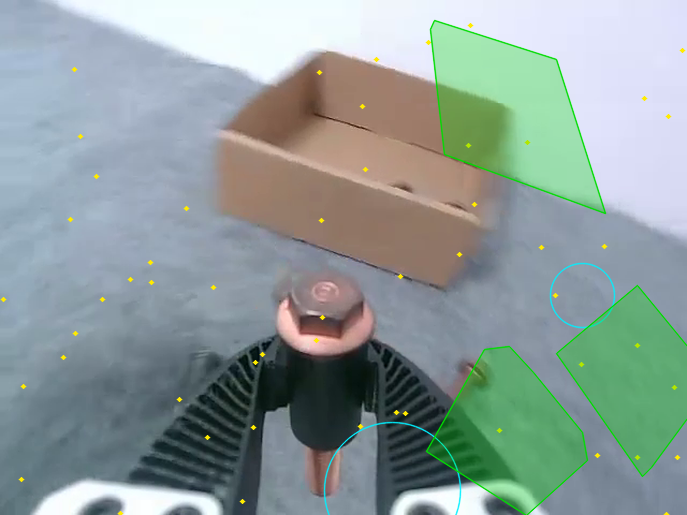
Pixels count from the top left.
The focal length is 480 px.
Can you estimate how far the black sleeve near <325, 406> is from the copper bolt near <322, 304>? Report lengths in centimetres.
2.9 centimeters.
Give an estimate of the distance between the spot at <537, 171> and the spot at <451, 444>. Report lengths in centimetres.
43.9 centimeters.
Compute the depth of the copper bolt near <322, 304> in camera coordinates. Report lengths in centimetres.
10.6 centimeters.
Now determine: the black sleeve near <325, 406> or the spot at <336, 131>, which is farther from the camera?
The spot at <336, 131>.
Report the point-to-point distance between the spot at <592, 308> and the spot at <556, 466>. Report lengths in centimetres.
13.8 centimeters.
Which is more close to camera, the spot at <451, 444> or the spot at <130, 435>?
The spot at <451, 444>.
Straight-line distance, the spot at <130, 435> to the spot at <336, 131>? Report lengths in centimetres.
33.0 centimeters.
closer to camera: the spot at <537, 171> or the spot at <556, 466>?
The spot at <556, 466>.
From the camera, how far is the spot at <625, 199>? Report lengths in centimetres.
46.0 centimeters.
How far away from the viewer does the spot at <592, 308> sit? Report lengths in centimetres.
36.3 centimeters.
